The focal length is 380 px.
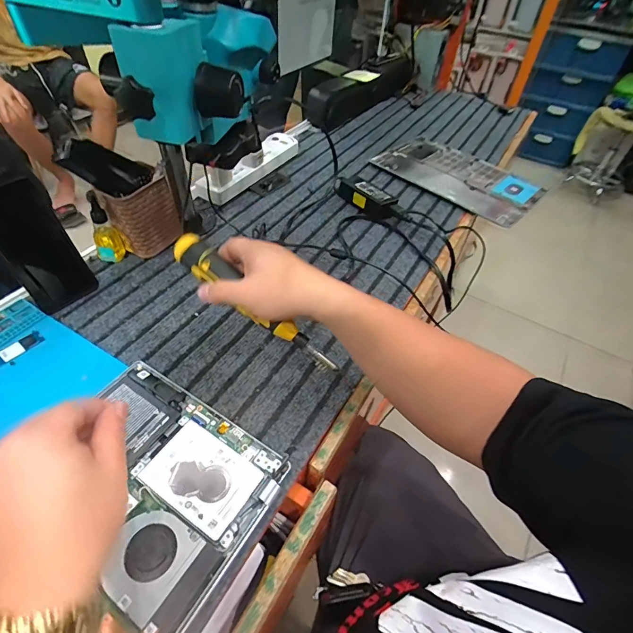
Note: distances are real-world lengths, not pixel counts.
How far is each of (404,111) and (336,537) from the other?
96.0cm

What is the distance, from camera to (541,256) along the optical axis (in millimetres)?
1710

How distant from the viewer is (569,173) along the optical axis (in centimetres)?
208.1

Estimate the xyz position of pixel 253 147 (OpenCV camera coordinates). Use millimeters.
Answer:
(-97, -260, 581)

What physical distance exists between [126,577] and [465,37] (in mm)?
1311

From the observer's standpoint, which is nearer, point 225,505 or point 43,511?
point 43,511

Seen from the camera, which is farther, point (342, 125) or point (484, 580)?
point (342, 125)

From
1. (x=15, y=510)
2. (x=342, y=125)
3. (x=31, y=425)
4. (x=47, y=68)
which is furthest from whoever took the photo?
(x=47, y=68)

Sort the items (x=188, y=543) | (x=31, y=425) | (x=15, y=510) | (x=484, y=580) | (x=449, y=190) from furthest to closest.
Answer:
(x=449, y=190) > (x=188, y=543) > (x=484, y=580) > (x=31, y=425) > (x=15, y=510)

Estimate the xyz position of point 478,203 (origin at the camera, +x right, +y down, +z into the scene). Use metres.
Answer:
(0.309, -0.216, 0.720)

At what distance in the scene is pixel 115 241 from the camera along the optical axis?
562 millimetres

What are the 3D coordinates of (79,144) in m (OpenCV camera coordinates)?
(-0.280, -0.203, 0.446)

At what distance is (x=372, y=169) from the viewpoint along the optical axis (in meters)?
0.77

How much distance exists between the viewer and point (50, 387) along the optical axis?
0.43m

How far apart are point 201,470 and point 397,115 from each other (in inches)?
36.76

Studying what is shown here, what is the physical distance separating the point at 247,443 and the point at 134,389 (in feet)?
0.46

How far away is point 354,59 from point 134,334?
1.55 m

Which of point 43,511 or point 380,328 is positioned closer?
point 43,511

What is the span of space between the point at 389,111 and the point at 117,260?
0.78 meters

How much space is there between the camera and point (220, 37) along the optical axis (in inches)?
17.38

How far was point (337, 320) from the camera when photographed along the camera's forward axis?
367 mm

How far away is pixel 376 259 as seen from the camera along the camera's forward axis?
0.60 metres

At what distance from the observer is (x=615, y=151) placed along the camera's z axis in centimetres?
177.2
